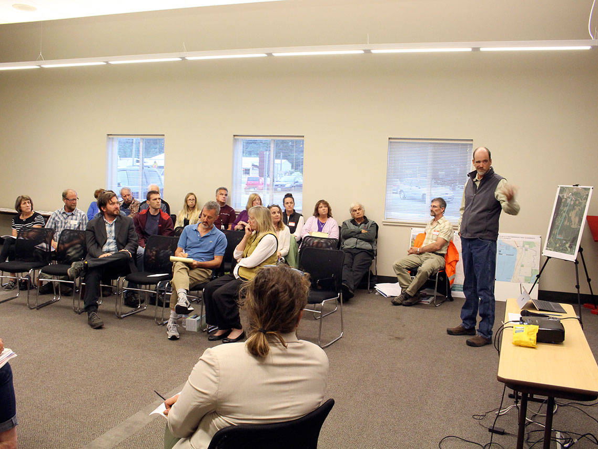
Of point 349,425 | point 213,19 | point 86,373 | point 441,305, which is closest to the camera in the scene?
point 349,425

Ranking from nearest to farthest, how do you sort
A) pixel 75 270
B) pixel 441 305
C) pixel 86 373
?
pixel 86 373 → pixel 75 270 → pixel 441 305

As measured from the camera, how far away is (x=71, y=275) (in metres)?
4.80

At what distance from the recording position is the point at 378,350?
4159 millimetres

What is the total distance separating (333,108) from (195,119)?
7.51ft

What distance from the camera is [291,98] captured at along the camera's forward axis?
23.8 ft

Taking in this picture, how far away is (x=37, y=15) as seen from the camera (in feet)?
20.6

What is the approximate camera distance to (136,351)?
3.94 meters

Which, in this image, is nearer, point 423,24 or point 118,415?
point 118,415

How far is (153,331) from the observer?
4.51 metres

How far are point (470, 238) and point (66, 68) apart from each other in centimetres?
778

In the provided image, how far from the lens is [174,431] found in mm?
1439

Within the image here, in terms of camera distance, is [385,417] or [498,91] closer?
[385,417]

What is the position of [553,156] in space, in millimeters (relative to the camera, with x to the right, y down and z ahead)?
(3389, -912, 6272)

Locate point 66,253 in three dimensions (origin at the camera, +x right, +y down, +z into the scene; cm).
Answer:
(-263, 33, 534)

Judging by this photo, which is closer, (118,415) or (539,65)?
(118,415)

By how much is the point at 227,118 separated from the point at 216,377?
261 inches

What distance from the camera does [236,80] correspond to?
7472mm

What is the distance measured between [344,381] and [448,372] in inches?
33.6

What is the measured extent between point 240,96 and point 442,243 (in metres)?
3.85

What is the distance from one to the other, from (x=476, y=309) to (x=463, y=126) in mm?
3156

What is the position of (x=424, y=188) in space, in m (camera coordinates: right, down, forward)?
(1.84, -0.53, 6.90)

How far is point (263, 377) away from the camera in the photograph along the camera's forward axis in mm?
1346
